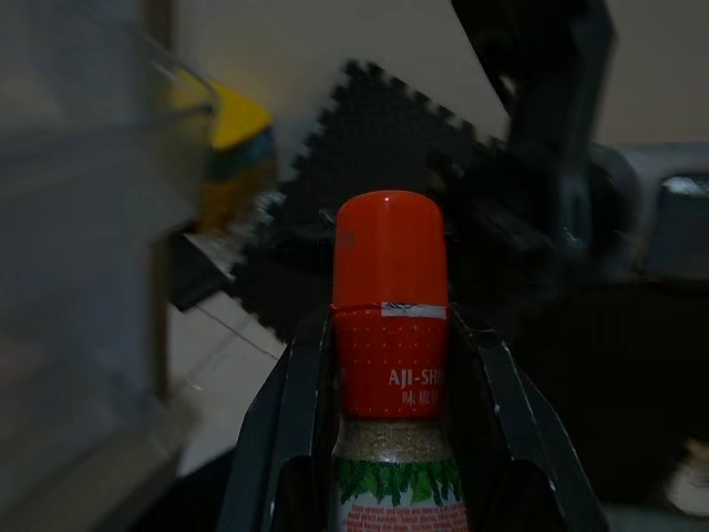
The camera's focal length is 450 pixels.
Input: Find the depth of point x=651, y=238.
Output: 18.5 centimeters
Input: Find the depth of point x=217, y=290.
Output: 94.9 centimeters
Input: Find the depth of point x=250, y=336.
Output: 91.4 centimeters
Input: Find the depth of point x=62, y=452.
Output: 41.5 centimeters
